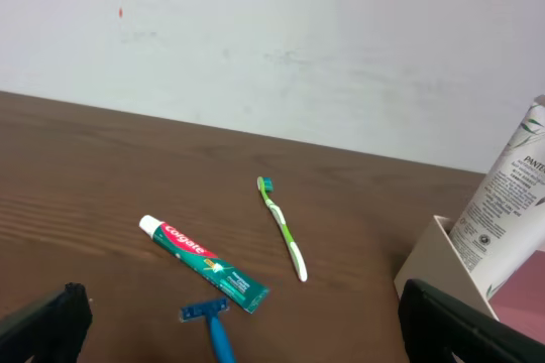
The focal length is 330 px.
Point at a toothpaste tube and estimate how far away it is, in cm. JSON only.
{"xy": [246, 291], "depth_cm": 29.2}
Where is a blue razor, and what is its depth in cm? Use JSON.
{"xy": [208, 309], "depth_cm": 28.1}
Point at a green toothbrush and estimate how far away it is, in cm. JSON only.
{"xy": [264, 183], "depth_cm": 45.3}
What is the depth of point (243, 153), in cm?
54.4
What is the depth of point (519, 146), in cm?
23.5
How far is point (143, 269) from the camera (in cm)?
30.9
